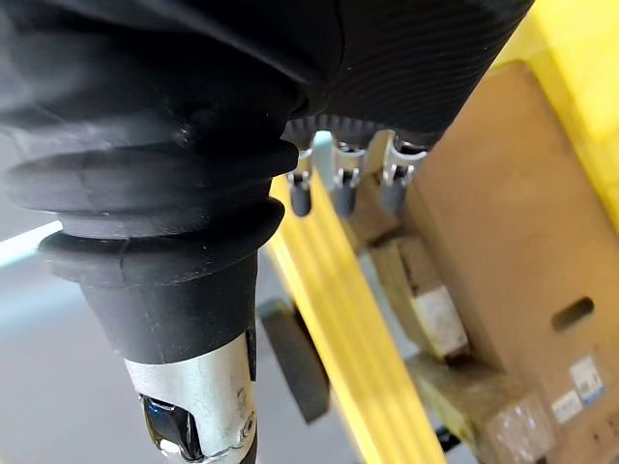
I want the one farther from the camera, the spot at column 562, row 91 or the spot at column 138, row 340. the spot at column 562, row 91
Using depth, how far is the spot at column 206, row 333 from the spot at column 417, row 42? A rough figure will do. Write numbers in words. nine centimetres
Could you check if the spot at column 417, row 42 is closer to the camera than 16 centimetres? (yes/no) yes
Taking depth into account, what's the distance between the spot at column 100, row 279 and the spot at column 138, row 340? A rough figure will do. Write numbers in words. two centimetres
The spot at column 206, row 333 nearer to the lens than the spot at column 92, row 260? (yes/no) no
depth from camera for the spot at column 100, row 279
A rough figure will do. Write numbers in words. six centimetres
